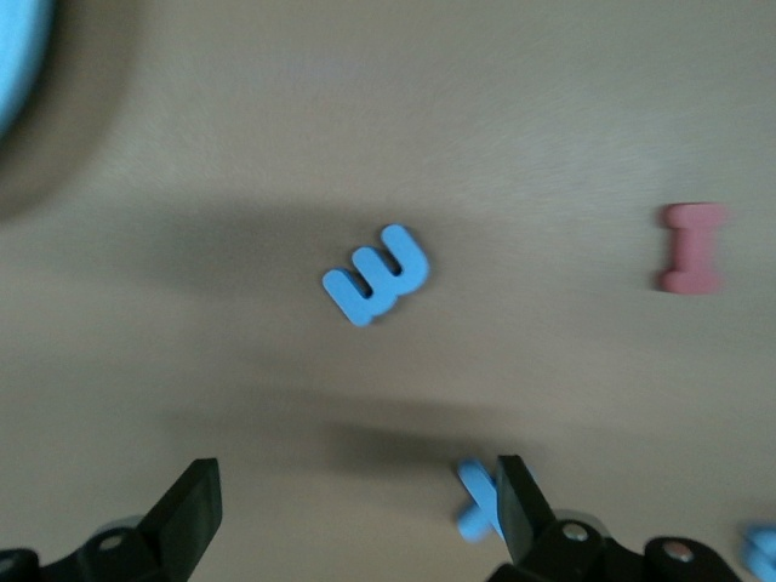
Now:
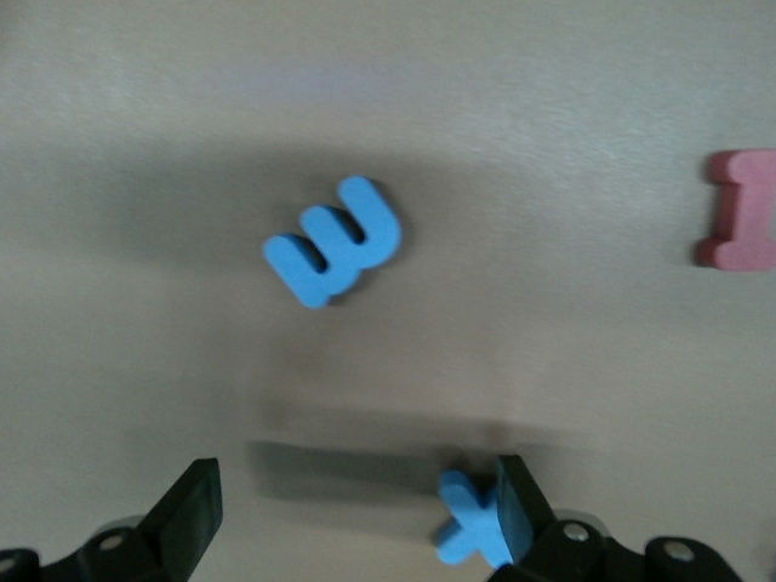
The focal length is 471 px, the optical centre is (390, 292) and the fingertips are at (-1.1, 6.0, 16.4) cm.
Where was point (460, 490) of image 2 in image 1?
[476, 475]
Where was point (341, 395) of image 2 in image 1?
[378, 396]
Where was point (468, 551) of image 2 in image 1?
[485, 528]
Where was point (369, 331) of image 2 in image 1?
[402, 344]
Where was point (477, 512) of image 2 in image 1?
[491, 495]
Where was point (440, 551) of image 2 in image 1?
[462, 526]
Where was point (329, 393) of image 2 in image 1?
[368, 394]
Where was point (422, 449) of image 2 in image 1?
[445, 441]
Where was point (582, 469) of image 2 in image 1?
[576, 459]
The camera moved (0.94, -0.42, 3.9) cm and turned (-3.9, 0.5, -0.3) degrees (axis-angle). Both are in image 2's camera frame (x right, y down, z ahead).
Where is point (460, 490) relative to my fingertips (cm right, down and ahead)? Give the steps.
In image 1: (476, 475)
Lens distortion: small
Without the rotation = (476, 475) rotated by (3.9, -0.5, 0.3) degrees = (469, 439)
Shift in y = 439 - 490 = -51 px
Pixels from centre = 439 - 292 = 147 px
Depth = (focal length · move down - pixels from centre · move ahead) / shift = (471 · (-0.42) - 147 · 3.9) / (-51) = (-197.82 - 573.3) / (-51) = -771.12 / (-51) = 15.1 cm
Right of the camera = (x - centre x) · depth / focal length = (460 - 390) · 15.1 / 471 = 2.2 cm
Down from the camera = (y - centre y) · depth / focal length = (490 - 292) · 15.1 / 471 = 6.3 cm
From the fingertips = (right, down, depth) - fingertips = (2.2, 6.3, 15.1) - (-1.1, 6.0, 16.4) = (3.3, 0.3, -1.3) cm
Would closing now pinch that exact spot? maybe
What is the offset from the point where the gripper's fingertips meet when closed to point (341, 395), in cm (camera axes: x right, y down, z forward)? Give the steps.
In image 1: (378, 396)
Lens distortion: small
Without the rotation = (378, 396) rotated by (3.9, -0.5, 0.3) degrees = (374, 363)
Shift in x = 374 - 341 = 33 px
Pixels from centre = 374 - 390 = -16 px
Depth = (focal length · move right - pixels from centre · move ahead) / shift = (471 · 0.94 - (-16) · 3.9) / 33 = (442.74 - (-62.4)) / 33 = 505.14 / 33 = 15.3 cm
Right of the camera = (x - centre x) · depth / focal length = (341 - 390) · 15.3 / 471 = -1.6 cm
Down from the camera = (y - centre y) · depth / focal length = (395 - 292) · 15.3 / 471 = 3.3 cm
From the fingertips = (right, down, depth) - fingertips = (-1.6, 3.3, 15.3) - (-1.1, 6.0, 16.4) = (-0.5, -2.7, -1.1) cm
Would closing now pinch that exact spot? no
